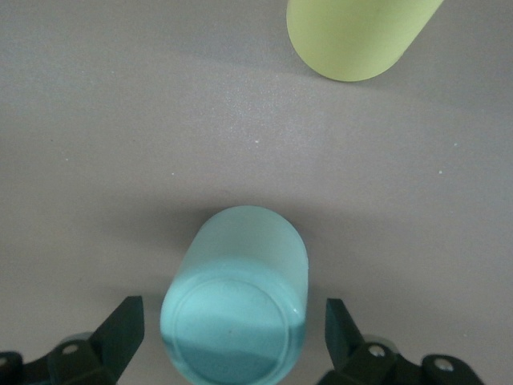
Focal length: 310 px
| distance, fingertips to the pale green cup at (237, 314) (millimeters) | 58 |
